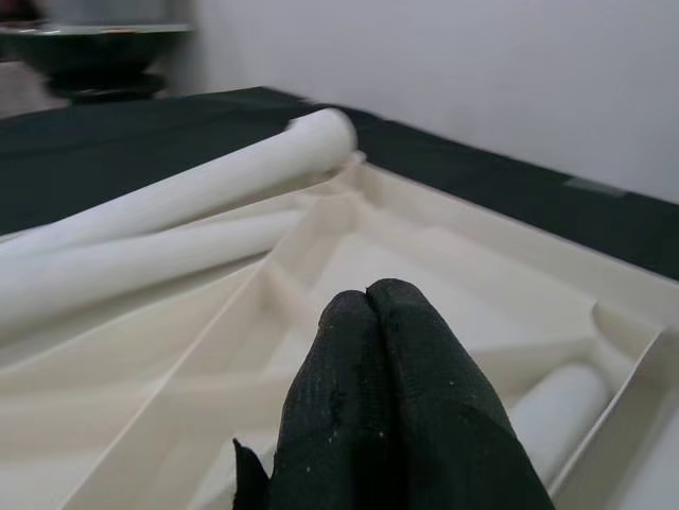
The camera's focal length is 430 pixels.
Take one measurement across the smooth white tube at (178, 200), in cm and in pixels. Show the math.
True size ≈ 3.0 cm
Opposite edges: (170, 177), (186, 221)
Apparent size = √((186 - 170)² + (221 - 177)²) = 47 px
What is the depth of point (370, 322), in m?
0.077
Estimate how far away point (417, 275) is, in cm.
28.9
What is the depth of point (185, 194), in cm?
27.2
